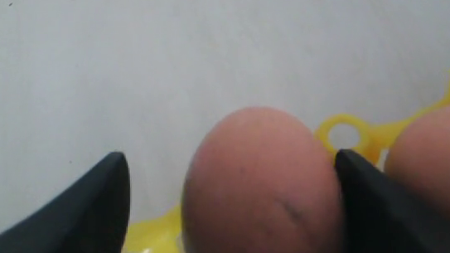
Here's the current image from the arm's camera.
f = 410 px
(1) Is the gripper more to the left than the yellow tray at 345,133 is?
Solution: yes
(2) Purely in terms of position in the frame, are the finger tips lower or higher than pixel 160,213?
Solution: higher
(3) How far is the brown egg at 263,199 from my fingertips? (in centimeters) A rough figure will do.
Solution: approximately 3 centimetres
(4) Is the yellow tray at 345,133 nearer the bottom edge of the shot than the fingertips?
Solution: no
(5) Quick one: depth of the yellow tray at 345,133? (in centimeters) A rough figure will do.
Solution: approximately 17 centimetres
